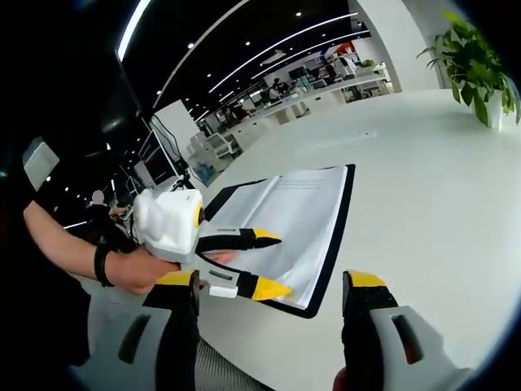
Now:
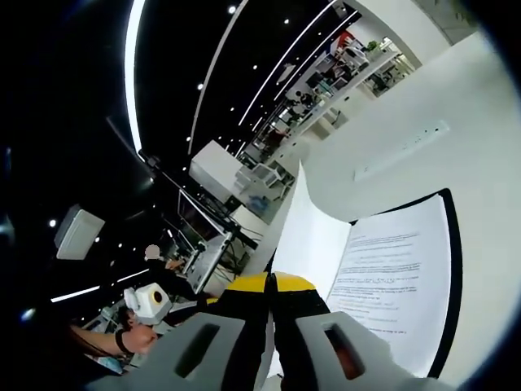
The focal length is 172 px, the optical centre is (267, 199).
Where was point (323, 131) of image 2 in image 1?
[285, 118]
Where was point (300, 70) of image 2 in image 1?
[288, 60]
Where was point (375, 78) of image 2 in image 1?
[355, 91]
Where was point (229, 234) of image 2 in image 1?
[182, 176]
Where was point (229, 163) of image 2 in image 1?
[188, 126]
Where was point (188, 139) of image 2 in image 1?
[158, 93]
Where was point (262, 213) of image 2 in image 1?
[206, 181]
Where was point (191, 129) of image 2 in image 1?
[164, 84]
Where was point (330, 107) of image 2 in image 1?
[301, 100]
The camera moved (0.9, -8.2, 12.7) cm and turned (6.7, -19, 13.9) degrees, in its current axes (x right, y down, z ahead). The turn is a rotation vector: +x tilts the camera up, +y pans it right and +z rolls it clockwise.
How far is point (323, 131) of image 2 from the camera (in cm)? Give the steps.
In image 1: (285, 118)
Lens distortion: too large to triangulate
Depth: about 295.4 cm
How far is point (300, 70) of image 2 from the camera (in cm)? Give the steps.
In image 1: (288, 60)
Lens distortion: too large to triangulate
Depth: about 476.0 cm
